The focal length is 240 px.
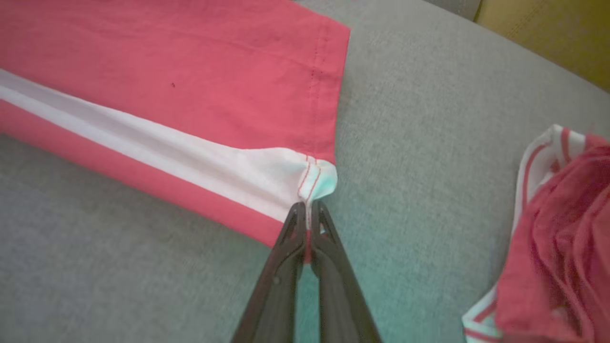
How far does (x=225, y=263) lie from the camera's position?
123mm

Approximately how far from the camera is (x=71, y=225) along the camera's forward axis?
122mm

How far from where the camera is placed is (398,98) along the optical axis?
0.17m

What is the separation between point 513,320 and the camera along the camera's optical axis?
0.367 ft

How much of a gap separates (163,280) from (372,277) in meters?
0.11

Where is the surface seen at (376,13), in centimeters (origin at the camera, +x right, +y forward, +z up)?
(6.6, 21.4, 16.5)

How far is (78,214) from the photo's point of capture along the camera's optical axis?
4.87 inches

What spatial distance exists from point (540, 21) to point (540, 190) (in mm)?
296

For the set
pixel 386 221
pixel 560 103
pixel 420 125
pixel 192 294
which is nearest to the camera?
pixel 192 294

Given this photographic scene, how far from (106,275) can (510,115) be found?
29.8cm

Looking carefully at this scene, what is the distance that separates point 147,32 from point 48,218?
13.4 centimetres

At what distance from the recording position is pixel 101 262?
0.12 m

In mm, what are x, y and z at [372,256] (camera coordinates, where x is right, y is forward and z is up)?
(38, 132, -37)

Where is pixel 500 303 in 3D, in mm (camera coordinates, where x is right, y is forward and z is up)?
(103, 120, -60)

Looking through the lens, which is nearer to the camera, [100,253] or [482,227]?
[100,253]

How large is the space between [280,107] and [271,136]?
2.2cm

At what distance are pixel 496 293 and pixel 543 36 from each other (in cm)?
35.3

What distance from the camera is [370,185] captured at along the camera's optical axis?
145 mm

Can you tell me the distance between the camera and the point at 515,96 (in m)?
0.20

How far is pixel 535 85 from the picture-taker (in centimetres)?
20.9

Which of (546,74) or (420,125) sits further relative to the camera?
(546,74)

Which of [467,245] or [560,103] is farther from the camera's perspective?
[560,103]

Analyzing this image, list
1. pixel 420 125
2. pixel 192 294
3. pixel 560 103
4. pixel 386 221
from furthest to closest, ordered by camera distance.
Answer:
pixel 560 103 > pixel 420 125 > pixel 386 221 > pixel 192 294
